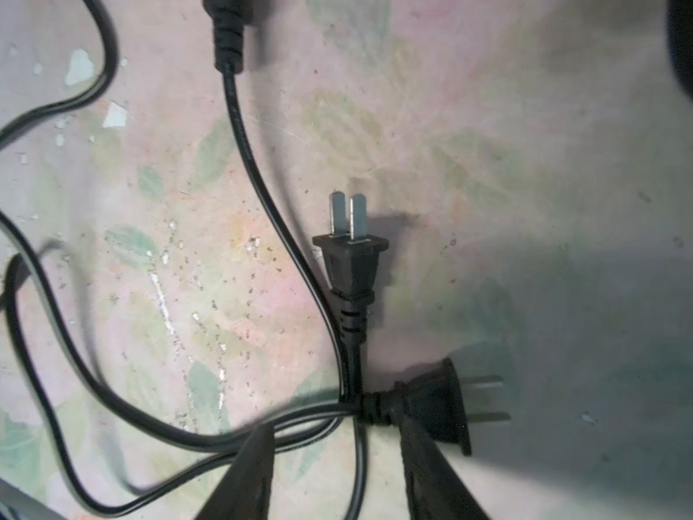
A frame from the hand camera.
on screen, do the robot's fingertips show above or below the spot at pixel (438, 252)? below
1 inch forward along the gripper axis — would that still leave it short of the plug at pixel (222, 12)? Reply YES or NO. YES
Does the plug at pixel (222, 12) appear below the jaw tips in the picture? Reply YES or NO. NO
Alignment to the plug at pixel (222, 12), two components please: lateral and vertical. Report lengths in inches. left: 1.6, up: 4.6
